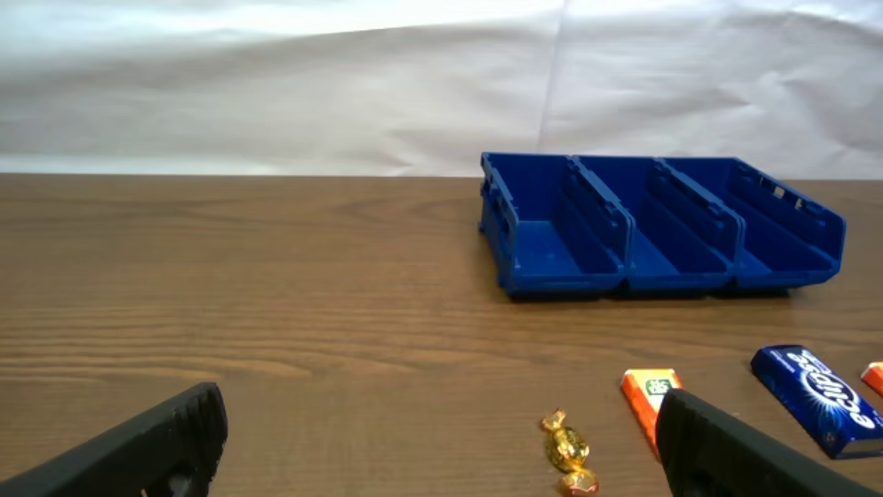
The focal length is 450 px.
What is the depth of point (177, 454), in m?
0.084
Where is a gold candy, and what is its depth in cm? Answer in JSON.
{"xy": [566, 453], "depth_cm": 26.9}
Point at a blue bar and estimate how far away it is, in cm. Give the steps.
Position in the image: (814, 395)
Edges: (799, 423), (842, 380)
Size in pixels = sqrt((842 - 799)**2 + (423 - 380)**2) = 61 px
Actual size ~ 3.9 cm
Distance from the camera = focal length * actual size / size in pixels = 450 * 3.9 / 61 = 28.8 cm
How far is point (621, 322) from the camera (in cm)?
38.6
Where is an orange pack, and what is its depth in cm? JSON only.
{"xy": [649, 401], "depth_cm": 29.5}
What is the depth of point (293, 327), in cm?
35.9
